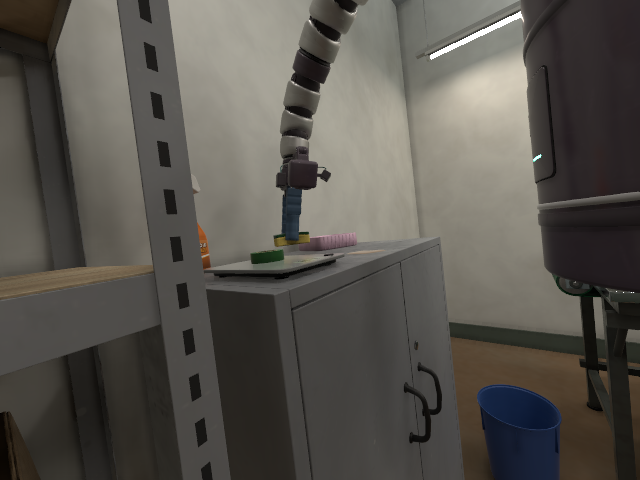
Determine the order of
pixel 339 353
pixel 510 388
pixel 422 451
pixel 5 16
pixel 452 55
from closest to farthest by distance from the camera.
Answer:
1. pixel 339 353
2. pixel 5 16
3. pixel 422 451
4. pixel 510 388
5. pixel 452 55

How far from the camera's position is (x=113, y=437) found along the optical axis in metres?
0.532

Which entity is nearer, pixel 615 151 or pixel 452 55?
pixel 615 151

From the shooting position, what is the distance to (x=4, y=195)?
44.2 centimetres

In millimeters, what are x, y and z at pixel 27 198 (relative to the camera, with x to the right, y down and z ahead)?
(-516, -73, 463)

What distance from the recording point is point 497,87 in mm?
1780

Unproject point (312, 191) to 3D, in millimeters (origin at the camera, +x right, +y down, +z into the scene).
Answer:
(-31, -204, 1100)

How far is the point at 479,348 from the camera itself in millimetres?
1875

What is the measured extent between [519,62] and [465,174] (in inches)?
29.14

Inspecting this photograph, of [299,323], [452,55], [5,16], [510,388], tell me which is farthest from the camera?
[452,55]

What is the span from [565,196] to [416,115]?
2.147 metres

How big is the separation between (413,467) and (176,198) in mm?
701

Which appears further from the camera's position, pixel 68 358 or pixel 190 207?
pixel 68 358

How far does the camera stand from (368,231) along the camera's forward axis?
1473 mm

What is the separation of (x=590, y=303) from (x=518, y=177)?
3.008 feet

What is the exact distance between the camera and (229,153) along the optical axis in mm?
795

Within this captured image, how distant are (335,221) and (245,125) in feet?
1.846

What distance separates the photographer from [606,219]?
0.229 metres

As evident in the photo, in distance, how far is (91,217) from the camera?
1.737 feet

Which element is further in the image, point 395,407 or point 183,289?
point 395,407

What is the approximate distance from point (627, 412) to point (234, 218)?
4.477 ft

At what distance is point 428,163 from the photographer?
6.866ft

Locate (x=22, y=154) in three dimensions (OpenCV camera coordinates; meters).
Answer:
(-0.524, -0.151, 0.462)
